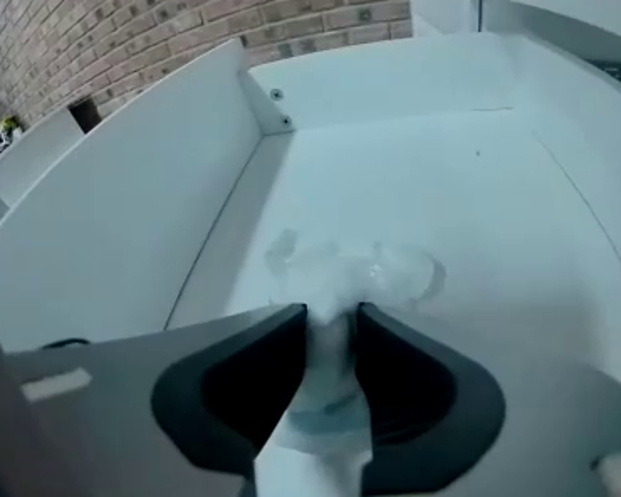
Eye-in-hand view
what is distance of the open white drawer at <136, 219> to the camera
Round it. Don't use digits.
fourteen centimetres
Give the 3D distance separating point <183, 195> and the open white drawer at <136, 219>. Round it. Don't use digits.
four centimetres
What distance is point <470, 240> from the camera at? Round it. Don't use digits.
fourteen centimetres
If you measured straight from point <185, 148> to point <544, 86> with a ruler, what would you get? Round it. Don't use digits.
twenty-nine centimetres
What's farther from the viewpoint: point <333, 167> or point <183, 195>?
point <333, 167>
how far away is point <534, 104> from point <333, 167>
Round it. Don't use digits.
nineteen centimetres
